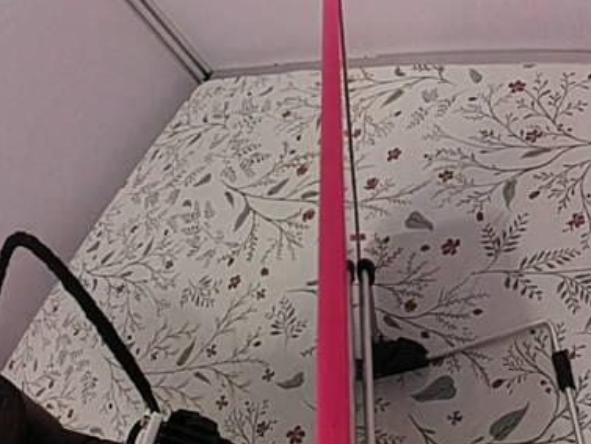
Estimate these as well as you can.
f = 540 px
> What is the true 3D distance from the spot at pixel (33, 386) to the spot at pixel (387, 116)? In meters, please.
0.594 meters
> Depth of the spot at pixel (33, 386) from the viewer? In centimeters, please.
67.0 centimeters
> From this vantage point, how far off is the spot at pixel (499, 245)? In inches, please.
15.9 inches
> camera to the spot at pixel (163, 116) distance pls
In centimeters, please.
96.2 centimeters
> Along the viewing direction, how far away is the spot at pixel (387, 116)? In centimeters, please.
57.9 centimeters
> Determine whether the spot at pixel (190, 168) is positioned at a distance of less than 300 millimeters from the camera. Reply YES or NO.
NO
